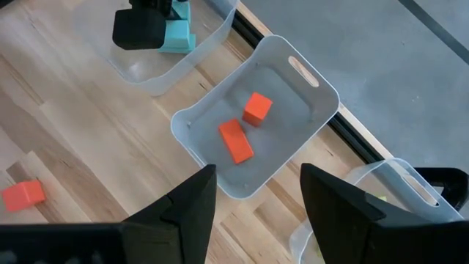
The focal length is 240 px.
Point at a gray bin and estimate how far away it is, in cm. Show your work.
Position in the image: (293, 73)
Edges: (201, 165), (312, 66)
Span in the image = sqrt((312 - 201)**2 + (165 - 66)**2) = 149 px
Real span ~ 21.9 cm
Depth = focal length * real span / span in the image = 240 * 21.9 / 149 = 35.3 cm
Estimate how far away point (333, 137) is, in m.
0.39
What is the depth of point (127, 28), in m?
0.27
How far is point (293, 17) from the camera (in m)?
1.41
